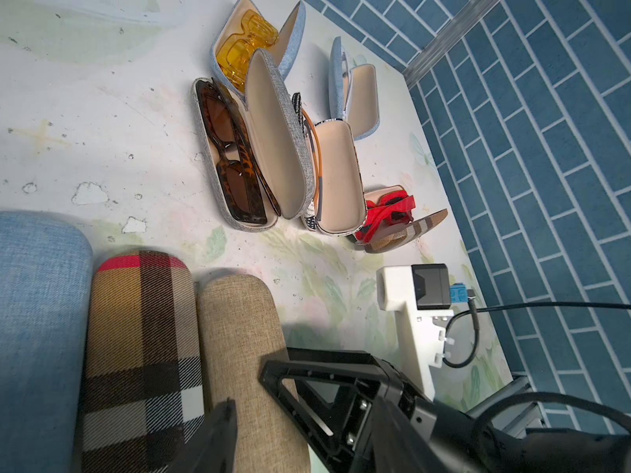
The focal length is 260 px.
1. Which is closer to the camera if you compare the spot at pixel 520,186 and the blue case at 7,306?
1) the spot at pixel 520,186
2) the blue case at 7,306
2)
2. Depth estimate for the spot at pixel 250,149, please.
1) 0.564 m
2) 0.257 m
2)
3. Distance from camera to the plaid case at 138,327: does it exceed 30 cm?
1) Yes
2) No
2)
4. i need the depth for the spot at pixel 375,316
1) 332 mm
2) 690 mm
1)
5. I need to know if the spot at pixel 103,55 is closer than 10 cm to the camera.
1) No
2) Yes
1)
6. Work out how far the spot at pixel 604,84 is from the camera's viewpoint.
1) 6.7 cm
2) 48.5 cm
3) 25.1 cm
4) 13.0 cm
2)
